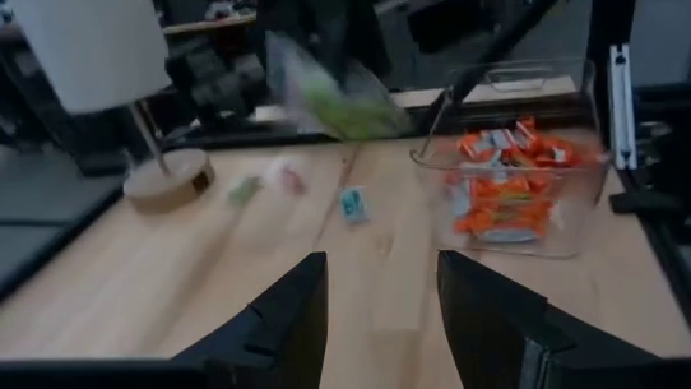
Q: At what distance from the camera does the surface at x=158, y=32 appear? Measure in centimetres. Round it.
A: 55 centimetres
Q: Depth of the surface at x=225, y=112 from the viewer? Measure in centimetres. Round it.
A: 27 centimetres
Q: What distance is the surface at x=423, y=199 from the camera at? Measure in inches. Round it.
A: 20 inches
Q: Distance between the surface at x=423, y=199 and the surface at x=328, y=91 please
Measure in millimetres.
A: 345 millimetres
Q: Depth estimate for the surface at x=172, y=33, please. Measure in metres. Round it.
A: 2.70 metres
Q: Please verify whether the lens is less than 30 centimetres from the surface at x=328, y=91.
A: Yes
